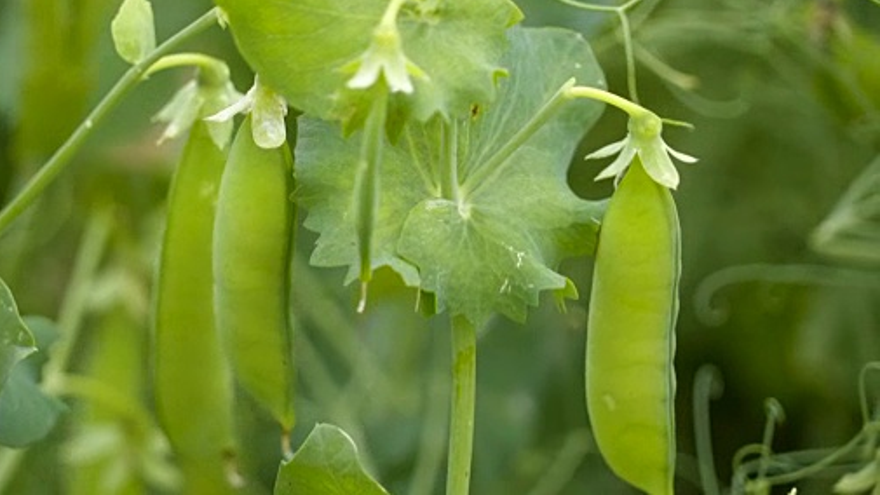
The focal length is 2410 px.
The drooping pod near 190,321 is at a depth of 510 millimeters.
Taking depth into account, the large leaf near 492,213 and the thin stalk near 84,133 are 83 millimeters apart.
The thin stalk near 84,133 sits 484 millimeters from the camera.
